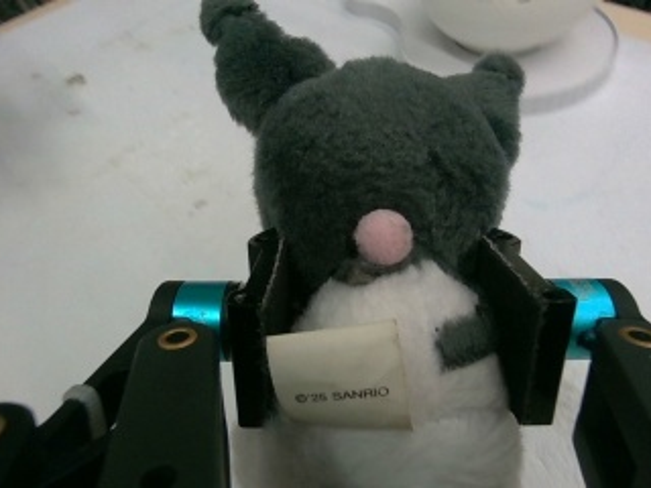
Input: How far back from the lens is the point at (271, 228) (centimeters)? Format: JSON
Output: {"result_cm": 9.1}
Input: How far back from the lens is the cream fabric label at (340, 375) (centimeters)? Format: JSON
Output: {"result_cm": 6.9}
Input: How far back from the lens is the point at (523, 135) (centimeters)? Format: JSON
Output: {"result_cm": 30.0}
